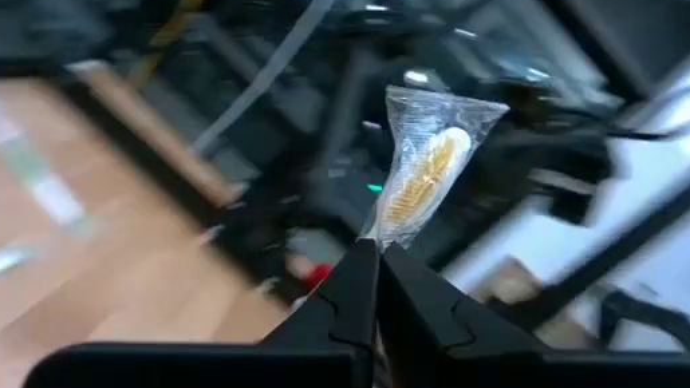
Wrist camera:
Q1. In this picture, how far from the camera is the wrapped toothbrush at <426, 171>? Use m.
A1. 0.114 m

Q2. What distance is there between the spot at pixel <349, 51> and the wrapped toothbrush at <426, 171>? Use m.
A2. 0.539 m

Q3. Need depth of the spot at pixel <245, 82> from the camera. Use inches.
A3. 38.1 in

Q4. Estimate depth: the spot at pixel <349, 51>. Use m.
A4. 0.615 m

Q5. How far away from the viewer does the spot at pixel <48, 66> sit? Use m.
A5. 0.570 m

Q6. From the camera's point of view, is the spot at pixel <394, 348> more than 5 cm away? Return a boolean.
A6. true

